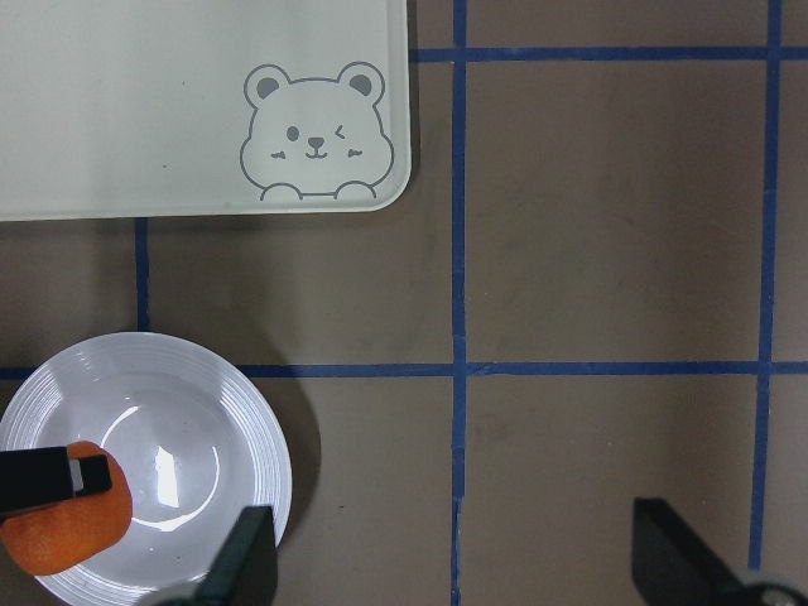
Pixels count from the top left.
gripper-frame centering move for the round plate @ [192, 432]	Left 179 mm, down 75 mm
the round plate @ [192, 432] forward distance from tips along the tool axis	288 mm
